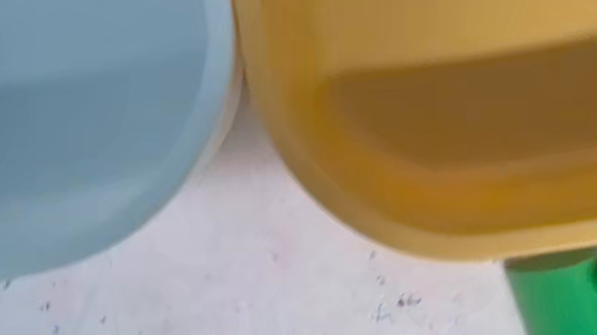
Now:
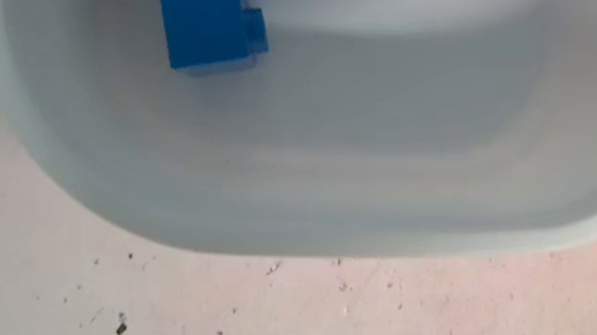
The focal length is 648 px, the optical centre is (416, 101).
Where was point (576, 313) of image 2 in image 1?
[315, 315]
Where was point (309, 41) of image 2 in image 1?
out of view
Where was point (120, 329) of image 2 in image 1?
out of view
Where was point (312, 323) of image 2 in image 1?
out of view
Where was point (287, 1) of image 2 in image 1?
out of view
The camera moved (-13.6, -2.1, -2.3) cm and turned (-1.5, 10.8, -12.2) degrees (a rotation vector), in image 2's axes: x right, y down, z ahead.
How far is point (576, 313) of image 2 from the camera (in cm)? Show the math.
Match in image 1: (315, 315)
Lens distortion: small, but non-square pixels can throw off triangulation
Depth by eye ≈ 22.0 cm
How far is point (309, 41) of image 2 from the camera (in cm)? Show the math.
Match in image 1: out of view, so can't triangulate
Depth by eye ≈ 19.6 cm
